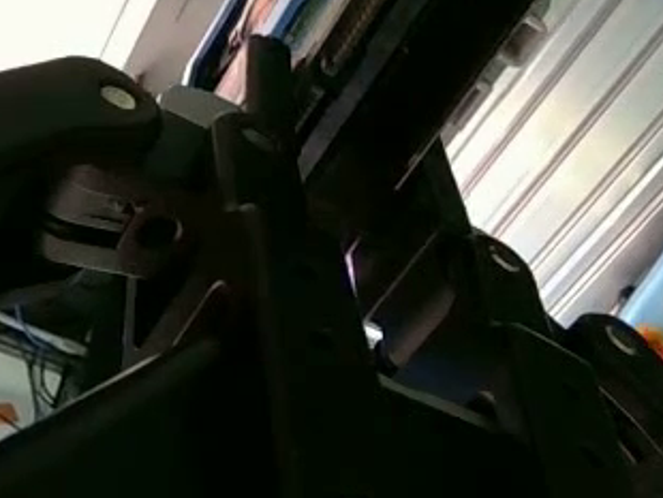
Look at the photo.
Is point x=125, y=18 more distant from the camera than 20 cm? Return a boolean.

true

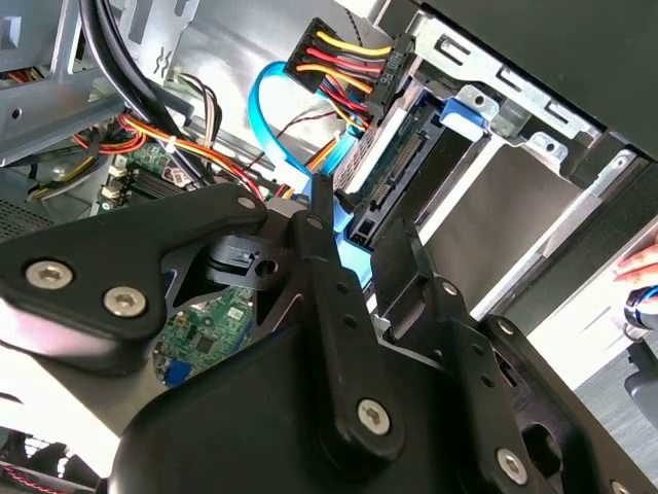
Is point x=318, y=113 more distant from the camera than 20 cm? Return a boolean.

true

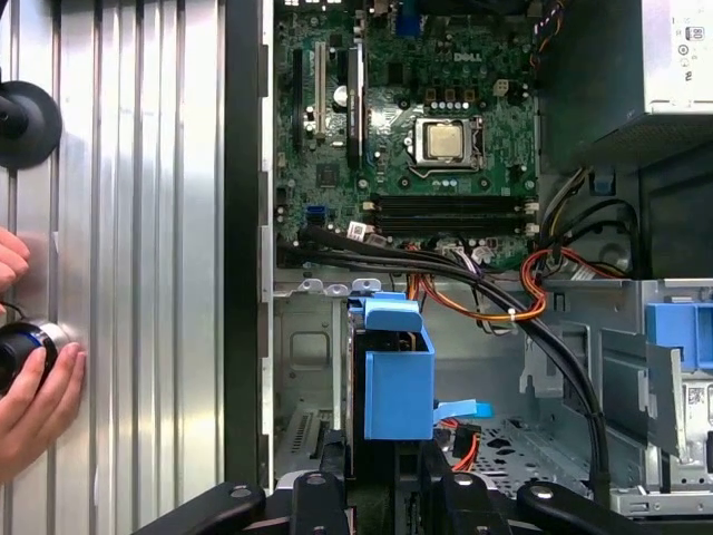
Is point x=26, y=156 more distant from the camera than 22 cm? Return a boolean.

true

